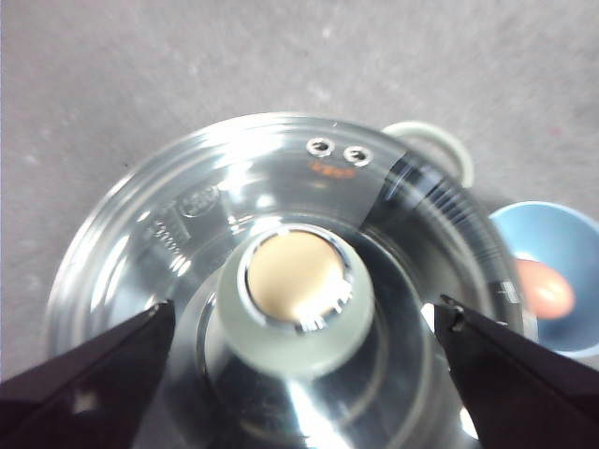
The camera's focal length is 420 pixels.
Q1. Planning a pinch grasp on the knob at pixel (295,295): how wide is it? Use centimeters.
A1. 3.8

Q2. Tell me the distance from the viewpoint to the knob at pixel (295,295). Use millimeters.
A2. 164

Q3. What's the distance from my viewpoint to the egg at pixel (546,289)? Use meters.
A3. 0.327

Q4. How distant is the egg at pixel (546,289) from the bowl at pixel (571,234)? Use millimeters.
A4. 52

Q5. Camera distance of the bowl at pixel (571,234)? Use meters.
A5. 0.340

